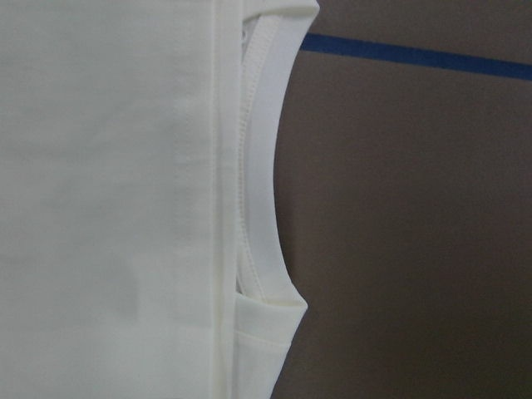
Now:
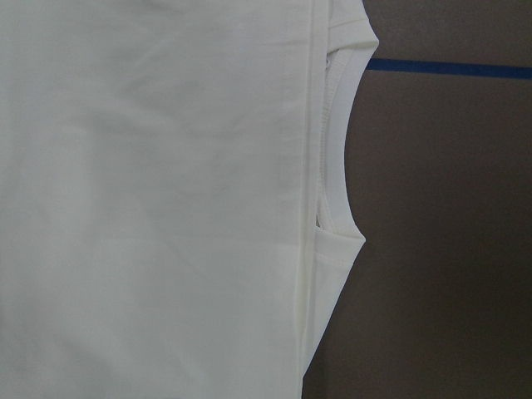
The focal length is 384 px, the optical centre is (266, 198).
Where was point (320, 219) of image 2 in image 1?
[242, 281]
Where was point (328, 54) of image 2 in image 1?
[245, 21]
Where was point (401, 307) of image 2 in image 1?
[354, 388]
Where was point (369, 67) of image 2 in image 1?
[305, 47]
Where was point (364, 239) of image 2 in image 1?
[305, 305]
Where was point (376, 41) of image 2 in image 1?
[316, 6]
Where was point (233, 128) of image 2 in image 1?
[88, 141]
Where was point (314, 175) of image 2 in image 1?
[231, 215]
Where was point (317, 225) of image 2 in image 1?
[238, 291]
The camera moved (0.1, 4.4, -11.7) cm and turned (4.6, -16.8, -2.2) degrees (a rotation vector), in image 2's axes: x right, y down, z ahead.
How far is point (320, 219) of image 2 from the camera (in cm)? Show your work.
In image 1: (242, 281)
Lens distortion: small
Without the rotation = (242, 281) rotated by (-4.6, 16.8, 2.2) degrees = (353, 318)
Parallax in y = 318 - 219 = 99 px
Pixels from centre = 318 - 198 = 120 px
Depth = (focal length * move down - pixels from centre * move ahead) / parallax = (384 * 4.4 - 120 * (-11.7)) / 99 = (1689.6 - (-1404)) / 99 = 3093.6 / 99 = 31.2 cm
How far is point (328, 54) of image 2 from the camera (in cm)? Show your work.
In image 1: (245, 21)
Lens distortion: small
Without the rotation = (245, 21) rotated by (-4.6, 16.8, 2.2) degrees = (365, 54)
Parallax in x = 365 - 328 = 37 px
Pixels from centre = 365 - 266 = 99 px
Depth = (focal length * move right - pixels from centre * move ahead) / parallax = (384 * 0.1 - 99 * (-11.7)) / 37 = (38.4 - (-1158.3)) / 37 = 1196.7 / 37 = 32.3 cm
